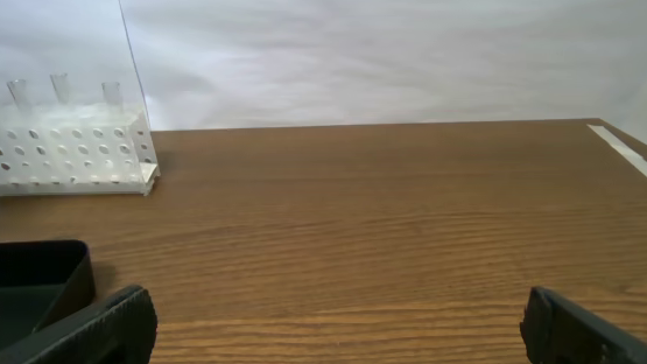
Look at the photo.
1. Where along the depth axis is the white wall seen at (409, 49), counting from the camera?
About 23.0 inches.
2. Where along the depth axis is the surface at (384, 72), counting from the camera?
About 23.7 inches.
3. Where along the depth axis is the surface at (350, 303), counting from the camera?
About 12.4 inches.
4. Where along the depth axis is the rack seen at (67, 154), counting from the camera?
About 16.9 inches.
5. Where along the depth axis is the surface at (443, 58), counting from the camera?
About 23.4 inches.
